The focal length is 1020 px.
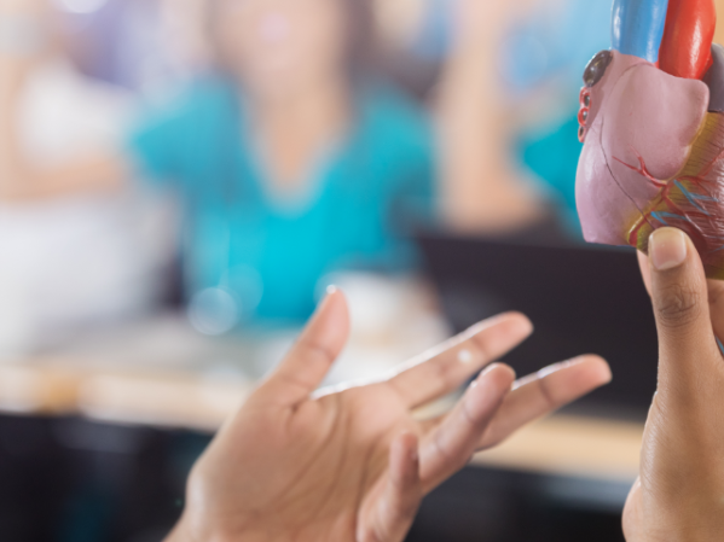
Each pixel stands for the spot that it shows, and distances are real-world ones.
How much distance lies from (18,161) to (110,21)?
0.56 metres

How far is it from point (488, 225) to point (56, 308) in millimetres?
984

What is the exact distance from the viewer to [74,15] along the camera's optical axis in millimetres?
2657

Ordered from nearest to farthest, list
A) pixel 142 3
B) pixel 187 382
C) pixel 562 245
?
pixel 562 245 < pixel 187 382 < pixel 142 3

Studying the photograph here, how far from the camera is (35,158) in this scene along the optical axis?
2.38 m

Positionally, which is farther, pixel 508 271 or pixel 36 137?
pixel 36 137

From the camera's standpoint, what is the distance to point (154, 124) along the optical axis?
239cm

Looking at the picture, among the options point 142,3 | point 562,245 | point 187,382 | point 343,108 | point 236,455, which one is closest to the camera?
point 236,455

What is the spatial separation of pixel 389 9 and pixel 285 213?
1.67 ft

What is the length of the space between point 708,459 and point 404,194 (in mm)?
1854

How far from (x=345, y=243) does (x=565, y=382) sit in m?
1.61

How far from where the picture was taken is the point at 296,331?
218cm

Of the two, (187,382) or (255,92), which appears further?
(255,92)

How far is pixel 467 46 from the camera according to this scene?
7.15ft

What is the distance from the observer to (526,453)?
1.54 metres

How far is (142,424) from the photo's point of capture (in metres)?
1.77

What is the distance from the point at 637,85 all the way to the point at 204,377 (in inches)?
54.4

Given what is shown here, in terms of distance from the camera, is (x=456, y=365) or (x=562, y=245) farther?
(x=562, y=245)

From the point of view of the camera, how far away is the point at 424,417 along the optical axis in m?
0.79

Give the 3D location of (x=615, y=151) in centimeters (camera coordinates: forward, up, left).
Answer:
(52, 6, -13)

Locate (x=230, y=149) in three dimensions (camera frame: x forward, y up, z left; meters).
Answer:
(2.33, 0.28, 0.30)

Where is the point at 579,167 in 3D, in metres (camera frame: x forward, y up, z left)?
(0.54, 0.06, -0.12)

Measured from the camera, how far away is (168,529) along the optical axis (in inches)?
81.2
